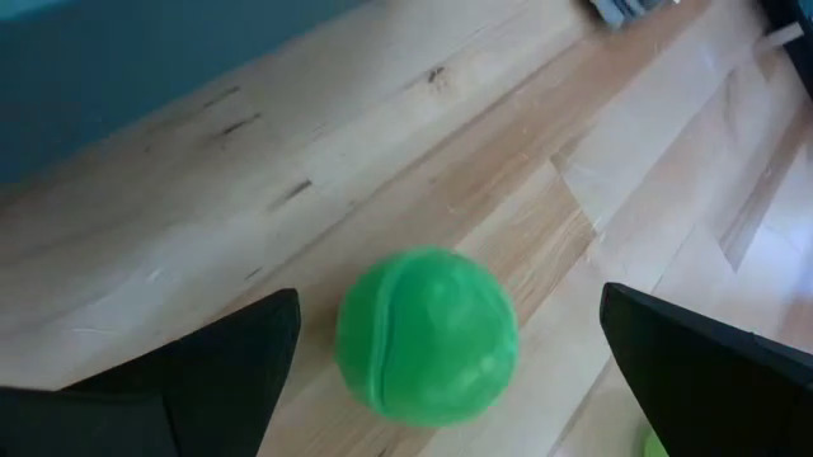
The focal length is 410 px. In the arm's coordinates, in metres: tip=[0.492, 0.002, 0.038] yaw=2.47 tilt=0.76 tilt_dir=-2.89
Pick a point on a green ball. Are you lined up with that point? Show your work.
Green ball: at (427, 333)
Going straight down, the gripper lands at: (444, 304)
Error right in the image ~ -0.004 m
Error up in the image ~ -0.007 m
Image right, in the arm's axes = (cos(yaw), sin(yaw)) = (cos(2.47), sin(2.47)) = (-0.783, 0.622)
Image up, in the arm's axes = (-sin(yaw), cos(yaw)) = (-0.622, -0.783)
Move = error right * image right + error up * image up = -0.004 * (-0.783, 0.622) + (-0.007) * (-0.622, -0.783) = (0.007, 0.003) m
Target = tip + move = (0.492, 0.002) + (0.007, 0.003) = (0.499, 0.005) m
Distance to move = sqrt(0.007**2 + 0.003**2) = 0.008 m
Lined up (within 0.02 m)? 0.008 < 0.02, so yes
